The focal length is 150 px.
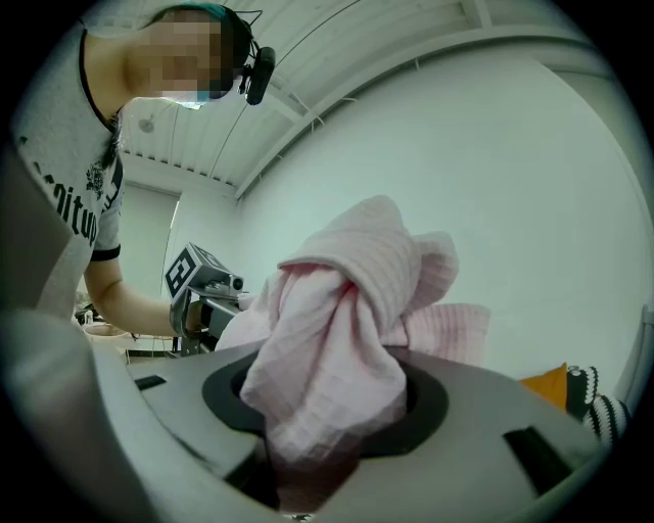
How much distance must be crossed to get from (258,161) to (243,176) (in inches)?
21.32

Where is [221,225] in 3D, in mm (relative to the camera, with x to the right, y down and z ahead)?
(-2069, -684, 2625)

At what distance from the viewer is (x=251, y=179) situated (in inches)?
96.69

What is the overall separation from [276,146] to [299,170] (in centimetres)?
73.8

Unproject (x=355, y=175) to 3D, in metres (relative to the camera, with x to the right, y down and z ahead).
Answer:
(0.204, -0.639, 1.065)

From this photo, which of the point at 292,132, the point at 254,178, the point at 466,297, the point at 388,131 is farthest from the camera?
the point at 254,178

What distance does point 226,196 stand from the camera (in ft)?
9.04

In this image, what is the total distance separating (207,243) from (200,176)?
4.651ft

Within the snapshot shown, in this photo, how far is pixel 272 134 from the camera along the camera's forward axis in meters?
1.79

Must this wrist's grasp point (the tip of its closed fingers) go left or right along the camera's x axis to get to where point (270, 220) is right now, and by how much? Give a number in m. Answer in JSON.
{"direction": "left", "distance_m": 0.705}

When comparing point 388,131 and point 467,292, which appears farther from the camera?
point 388,131

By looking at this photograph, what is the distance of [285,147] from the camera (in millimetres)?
1986

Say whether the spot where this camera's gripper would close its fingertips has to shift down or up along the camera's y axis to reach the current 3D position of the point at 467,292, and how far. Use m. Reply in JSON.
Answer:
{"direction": "down", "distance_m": 0.085}

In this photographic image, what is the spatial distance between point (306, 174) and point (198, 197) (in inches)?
93.39

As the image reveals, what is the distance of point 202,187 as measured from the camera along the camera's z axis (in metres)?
2.38

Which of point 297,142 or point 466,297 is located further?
point 297,142

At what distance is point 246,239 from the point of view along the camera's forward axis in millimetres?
2275

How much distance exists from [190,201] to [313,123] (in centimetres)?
249.5

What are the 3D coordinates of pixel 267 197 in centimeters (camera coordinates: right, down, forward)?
(-86.8, -90.0, 204.7)

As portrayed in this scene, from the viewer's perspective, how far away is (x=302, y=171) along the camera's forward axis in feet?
5.12

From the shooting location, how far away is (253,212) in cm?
228.6

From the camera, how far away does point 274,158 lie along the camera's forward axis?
2.20 meters

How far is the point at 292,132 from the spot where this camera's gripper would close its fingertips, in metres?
2.33

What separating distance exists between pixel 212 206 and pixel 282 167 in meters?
1.74

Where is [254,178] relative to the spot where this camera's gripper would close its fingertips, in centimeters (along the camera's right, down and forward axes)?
(-131.2, -154.3, 235.6)

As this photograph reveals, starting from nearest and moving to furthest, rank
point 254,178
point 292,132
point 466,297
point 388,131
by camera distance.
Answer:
point 466,297
point 388,131
point 292,132
point 254,178
